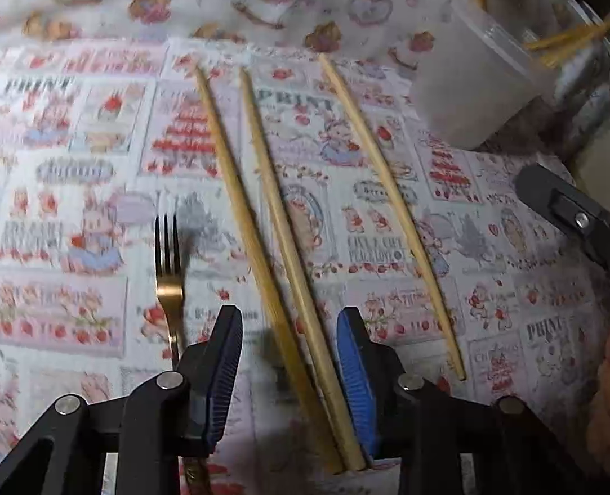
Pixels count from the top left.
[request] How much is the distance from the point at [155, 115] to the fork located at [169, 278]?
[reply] Close to 0.098m.
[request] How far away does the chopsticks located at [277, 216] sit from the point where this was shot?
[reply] I'd estimate 0.170m.
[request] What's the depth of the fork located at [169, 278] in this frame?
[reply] About 0.142m.
